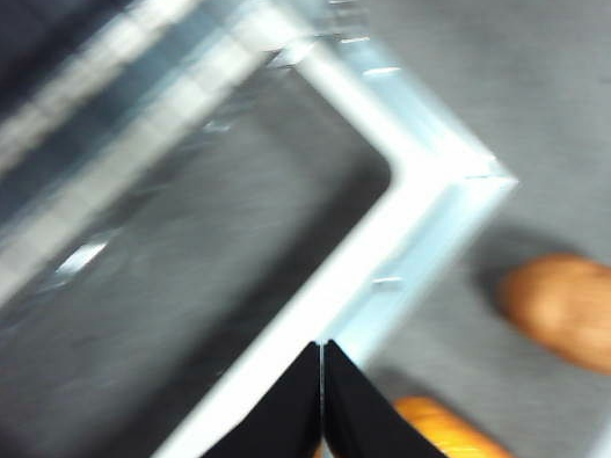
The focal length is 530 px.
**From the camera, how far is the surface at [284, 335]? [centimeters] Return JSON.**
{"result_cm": 28.2}

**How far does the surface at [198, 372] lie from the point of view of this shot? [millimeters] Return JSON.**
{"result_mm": 272}

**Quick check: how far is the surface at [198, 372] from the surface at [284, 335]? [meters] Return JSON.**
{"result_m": 0.047}

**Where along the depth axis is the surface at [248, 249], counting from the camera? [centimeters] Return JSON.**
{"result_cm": 28.2}

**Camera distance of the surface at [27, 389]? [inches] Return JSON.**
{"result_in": 10.1}

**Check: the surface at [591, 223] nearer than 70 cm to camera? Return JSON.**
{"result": true}

